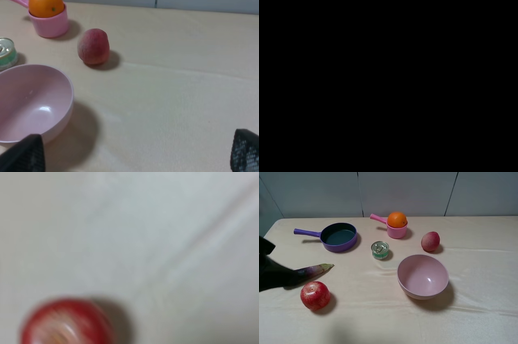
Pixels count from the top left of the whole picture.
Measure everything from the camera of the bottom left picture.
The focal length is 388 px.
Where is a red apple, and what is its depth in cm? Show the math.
Pixel: (68, 340)
Edges: (20, 341), (113, 341)
Size in pixels = 113 − 20 = 93 px
Real size ≈ 7.1 cm
Depth = focal length × real size ÷ size in pixels = 388 × 7.1 ÷ 93 = 29.6 cm
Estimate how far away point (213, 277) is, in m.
0.365
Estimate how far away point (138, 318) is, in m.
0.357
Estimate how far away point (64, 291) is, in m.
0.359
